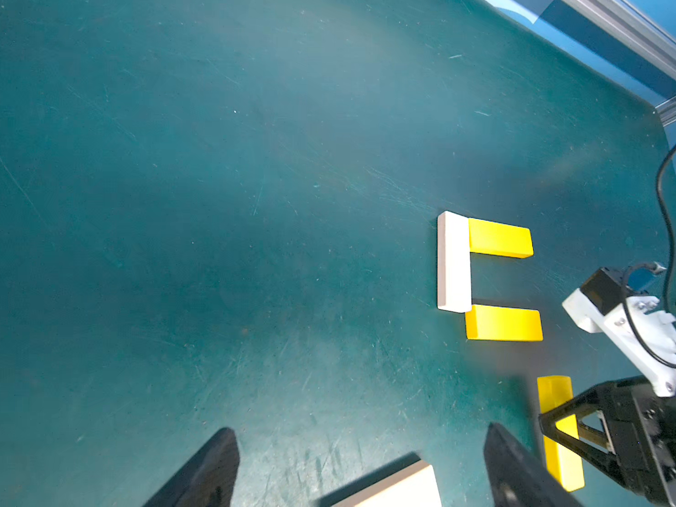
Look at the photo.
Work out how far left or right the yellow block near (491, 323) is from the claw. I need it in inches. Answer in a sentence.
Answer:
The horizontal offset in the image from the tool tip to the yellow block near (491, 323) is 4.7 in right.
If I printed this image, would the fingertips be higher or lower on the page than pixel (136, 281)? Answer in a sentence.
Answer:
The fingertips are lower in the image.
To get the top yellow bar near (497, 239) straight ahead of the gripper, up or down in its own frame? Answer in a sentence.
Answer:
To aim directly at the top yellow bar near (497, 239), the end effector must shift, in its own frame, down.
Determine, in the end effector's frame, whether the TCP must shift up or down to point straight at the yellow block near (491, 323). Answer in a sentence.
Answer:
To aim directly at the yellow block near (491, 323), the end effector must shift, in its own frame, down.
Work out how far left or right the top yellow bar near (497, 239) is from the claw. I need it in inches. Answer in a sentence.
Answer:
The horizontal offset in the image from the tool tip to the top yellow bar near (497, 239) is 5.3 in right.
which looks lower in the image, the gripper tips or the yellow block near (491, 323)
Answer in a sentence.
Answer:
The gripper tips are lower in the image.
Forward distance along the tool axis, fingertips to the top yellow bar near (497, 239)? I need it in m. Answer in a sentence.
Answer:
Moving straight along its axis, the tool tip reaches the level of the top yellow bar near (497, 239) after 0.211 m.
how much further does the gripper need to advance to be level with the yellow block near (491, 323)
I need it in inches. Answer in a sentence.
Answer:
Along where the gripper points, the separation between its tips and the yellow block near (491, 323) is 6.2 in.
